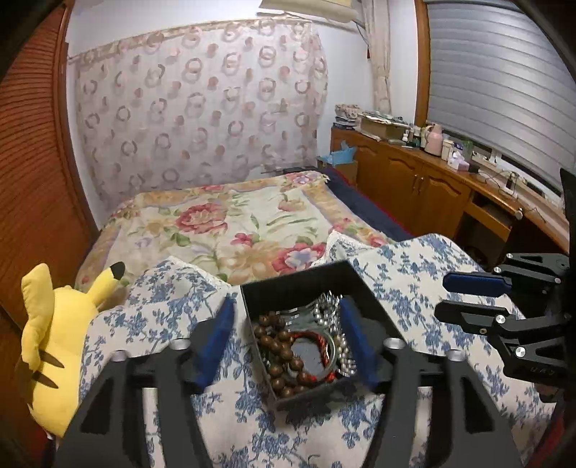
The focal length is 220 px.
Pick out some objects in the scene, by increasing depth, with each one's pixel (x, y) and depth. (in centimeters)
- floral bedspread: [239, 428]; 15.3 cm
- red cord bracelet: [322, 343]; 21.8 cm
- black box: [298, 289]; 25.1 cm
- floral bedspread: [241, 233]; 89.1 cm
- tissue box: [457, 164]; 103.6 cm
- wooden cabinet: [441, 200]; 113.2 cm
- cardboard box: [386, 132]; 143.3 cm
- wooden cabinet: [397, 183]; 145.7 cm
- blue plastic bag: [345, 155]; 176.6 cm
- cardboard box: [349, 171]; 177.2 cm

